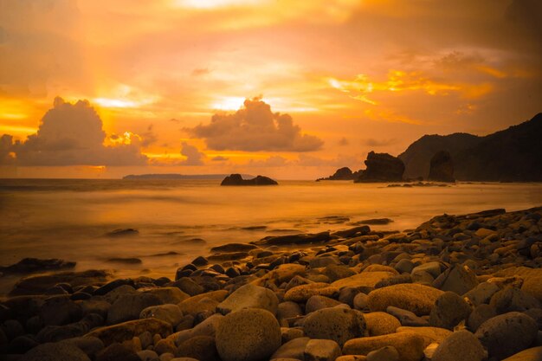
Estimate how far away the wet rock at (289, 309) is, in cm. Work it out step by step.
Edges: (277, 309), (301, 309)
True size ≈ 29.2 cm
Apparent size = 301 - 277 = 24 px
Focal length ≈ 430 px
Depth = focal length * true size / apparent size = 430 * 29.2 / 24 = 523.2 cm
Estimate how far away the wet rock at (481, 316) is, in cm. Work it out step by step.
Edges: (466, 327), (492, 306)
True size ≈ 31.0 cm
Apparent size = sqrt((492 - 466)^2 + (327 - 306)^2) = 33 px
Depth = focal length * true size / apparent size = 430 * 31.0 / 33 = 403.9 cm
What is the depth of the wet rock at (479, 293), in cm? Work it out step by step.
Edges: (469, 302), (495, 284)
True size ≈ 34.2 cm
Apparent size = sqrt((495 - 469)^2 + (302 - 284)^2) = 32 px
Depth = focal length * true size / apparent size = 430 * 34.2 / 32 = 459.6 cm
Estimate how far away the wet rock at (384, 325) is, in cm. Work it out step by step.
Edges: (366, 323), (400, 324)
True size ≈ 33.1 cm
Apparent size = sqrt((400 - 366)^2 + (324 - 323)^2) = 34 px
Depth = focal length * true size / apparent size = 430 * 33.1 / 34 = 418.6 cm
